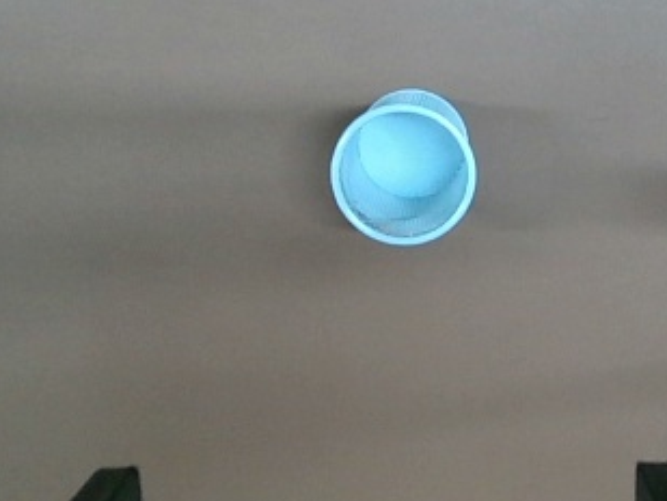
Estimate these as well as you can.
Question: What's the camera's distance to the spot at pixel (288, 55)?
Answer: 59.3 cm

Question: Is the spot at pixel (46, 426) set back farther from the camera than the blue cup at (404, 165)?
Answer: Yes

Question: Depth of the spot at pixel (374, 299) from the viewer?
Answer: 64.0 cm

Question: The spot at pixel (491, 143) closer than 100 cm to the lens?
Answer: Yes

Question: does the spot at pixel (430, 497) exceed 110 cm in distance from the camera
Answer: No

